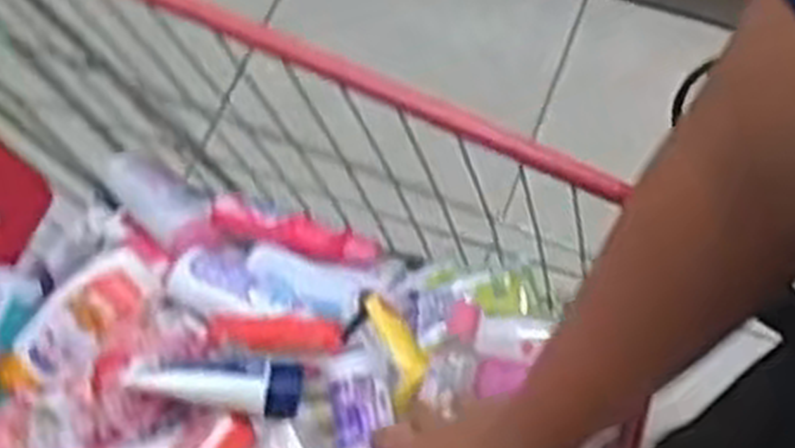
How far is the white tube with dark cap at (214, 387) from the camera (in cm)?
81.5
